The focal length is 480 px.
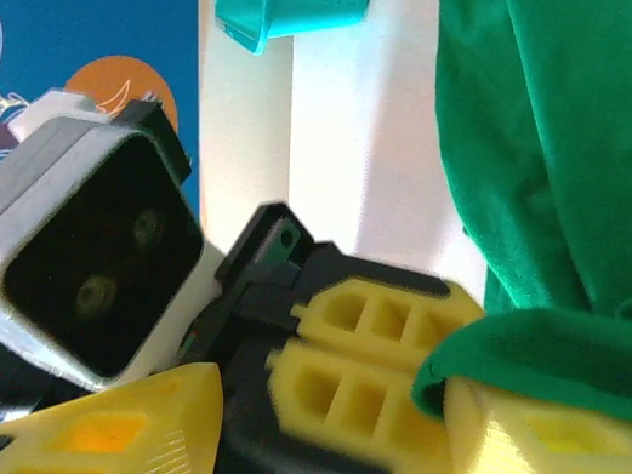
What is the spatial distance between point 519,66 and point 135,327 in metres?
0.216

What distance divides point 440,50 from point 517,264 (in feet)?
0.527

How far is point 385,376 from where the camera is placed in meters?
0.106

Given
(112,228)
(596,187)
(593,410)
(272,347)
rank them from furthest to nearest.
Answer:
(596,187), (272,347), (112,228), (593,410)

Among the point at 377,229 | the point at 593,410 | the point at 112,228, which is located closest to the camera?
the point at 593,410

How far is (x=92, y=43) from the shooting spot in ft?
2.110

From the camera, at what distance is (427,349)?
0.358 ft

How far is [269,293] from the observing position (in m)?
0.131

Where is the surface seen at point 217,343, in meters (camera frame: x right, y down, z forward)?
(-0.025, 0.027, 0.125)

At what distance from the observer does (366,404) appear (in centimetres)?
10.6

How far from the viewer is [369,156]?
17.29 inches

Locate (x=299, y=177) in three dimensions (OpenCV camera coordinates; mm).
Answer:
(-24, -83, 664)

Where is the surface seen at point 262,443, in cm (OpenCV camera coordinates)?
(-1.1, 4.4, 10.3)

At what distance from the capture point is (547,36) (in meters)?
0.200

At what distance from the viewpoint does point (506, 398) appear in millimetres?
76

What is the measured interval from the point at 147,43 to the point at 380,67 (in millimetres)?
410

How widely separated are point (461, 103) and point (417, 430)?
20.7 cm

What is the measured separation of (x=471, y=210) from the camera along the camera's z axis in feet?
0.759

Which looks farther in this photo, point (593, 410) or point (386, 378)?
point (386, 378)

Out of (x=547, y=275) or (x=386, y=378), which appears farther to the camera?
(x=547, y=275)

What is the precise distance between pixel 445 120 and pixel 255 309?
7.07 inches

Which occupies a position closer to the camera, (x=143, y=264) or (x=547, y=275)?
(x=143, y=264)

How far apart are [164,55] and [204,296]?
62.7 cm
